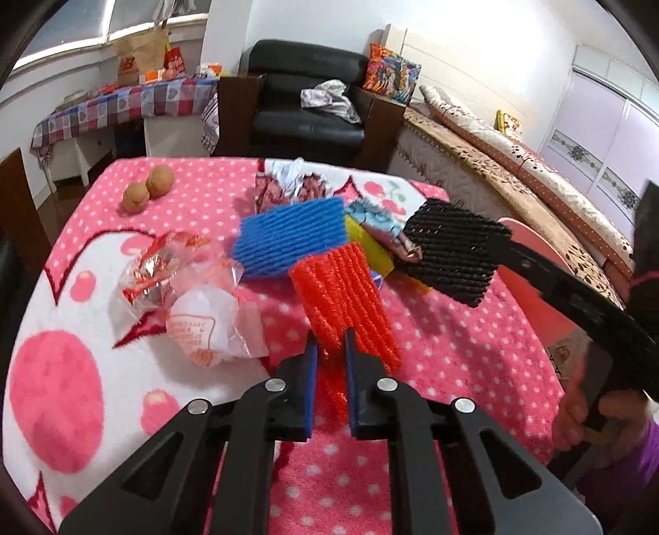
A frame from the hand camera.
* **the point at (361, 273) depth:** 14.3 centimeters
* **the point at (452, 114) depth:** 107.5 centimeters
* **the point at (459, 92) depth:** 143.9 centimeters
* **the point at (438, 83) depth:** 137.8 centimeters
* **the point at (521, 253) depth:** 13.2 centimeters
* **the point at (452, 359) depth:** 17.9 centimeters
